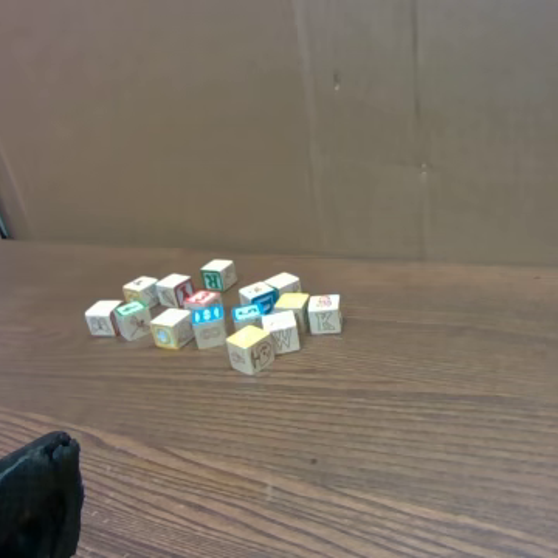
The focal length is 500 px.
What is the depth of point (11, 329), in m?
0.597
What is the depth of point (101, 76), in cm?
75.8
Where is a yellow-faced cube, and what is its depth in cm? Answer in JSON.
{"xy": [172, 324], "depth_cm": 50.2}
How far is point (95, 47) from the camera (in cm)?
73.9
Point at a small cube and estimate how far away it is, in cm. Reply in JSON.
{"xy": [248, 343], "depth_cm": 45.2}
